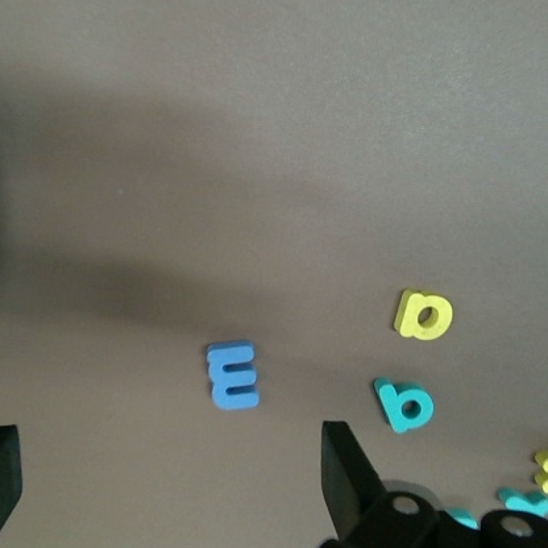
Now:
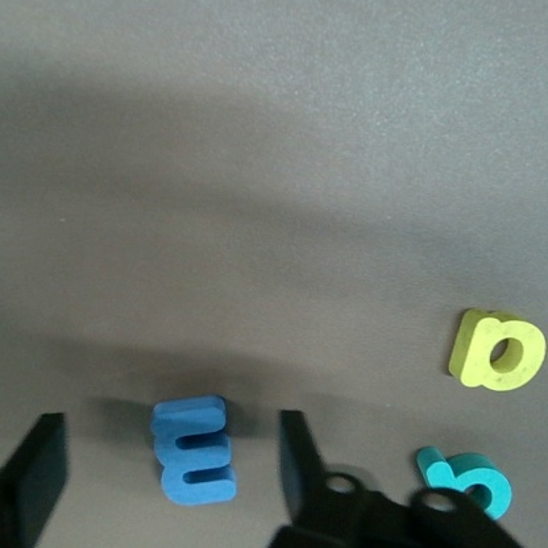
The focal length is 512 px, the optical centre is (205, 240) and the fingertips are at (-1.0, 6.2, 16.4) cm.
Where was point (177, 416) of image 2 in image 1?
[224, 351]
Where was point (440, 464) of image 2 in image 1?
[388, 386]
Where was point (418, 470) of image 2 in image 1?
[374, 390]
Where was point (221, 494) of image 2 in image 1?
[249, 402]
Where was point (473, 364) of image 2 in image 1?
[407, 322]
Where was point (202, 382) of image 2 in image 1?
[239, 330]
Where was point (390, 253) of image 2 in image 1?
[357, 252]
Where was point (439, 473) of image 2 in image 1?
[387, 392]
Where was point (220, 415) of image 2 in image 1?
[250, 352]
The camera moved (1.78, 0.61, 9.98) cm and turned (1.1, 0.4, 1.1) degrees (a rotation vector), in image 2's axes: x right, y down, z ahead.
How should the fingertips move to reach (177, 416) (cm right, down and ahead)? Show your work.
In image 1: (224, 351)
Lens distortion: small
Without the rotation = (224, 351) rotated by (-1.1, -0.4, -1.1) degrees = (223, 361)
Disparity in y = 361 − 416 = -55 px
Pixels from centre = 361 − 240 = 121 px
Depth = (focal length × move down − pixels from centre × move ahead) / disparity = (512 × 0.61 − 121 × 9.98) / (-55) = (312.32 − 1207.58) / (-55) = -895.26 / (-55) = 16.3 cm
Right of the camera = (x − centre x) × depth / focal length = (177 − 205) × 16.3 / 512 = -0.9 cm
Down from the camera = (y − centre y) × depth / focal length = (416 − 240) × 16.3 / 512 = 5.6 cm
Offset = (right, down, depth) − fingertips = (-0.9, 5.6, 16.3) − (-1.0, 6.2, 16.4) = (0.1, -0.6, -0.1) cm
Would the fingertips close on that exact spot? yes
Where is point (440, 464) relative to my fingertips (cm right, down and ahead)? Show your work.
In image 1: (388, 386)
Lens distortion: small
Without the rotation = (388, 386) rotated by (-1.1, -0.4, -1.1) degrees = (388, 393)
Disparity in y = 393 − 464 = -71 px
Pixels from centre = 393 − 240 = 153 px
Depth = (focal length × move down − pixels from centre × move ahead) / disparity = (512 × 0.61 − 153 × 9.98) / (-71) = (312.32 − 1526.94) / (-71) = -1214.62 / (-71) = 17.1 cm
Right of the camera = (x − centre x) × depth / focal length = (440 − 205) × 17.1 / 512 = 7.8 cm
Down from the camera = (y − centre y) × depth / focal length = (464 − 240) × 17.1 / 512 = 7.5 cm
Offset = (right, down, depth) − fingertips = (7.8, 7.5, 17.1) − (-1.0, 6.2, 16.4) = (8.8, 1.3, 0.7) cm
Would the fingertips close on that exact spot? no
